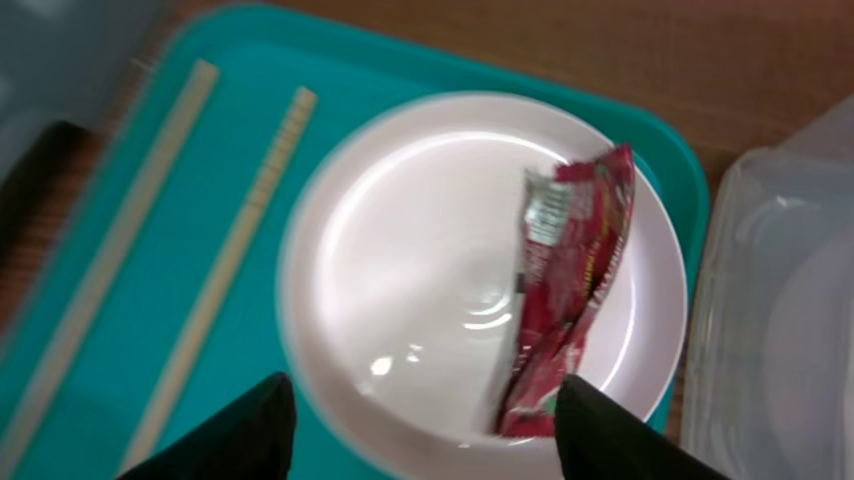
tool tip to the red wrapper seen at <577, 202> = 143 mm
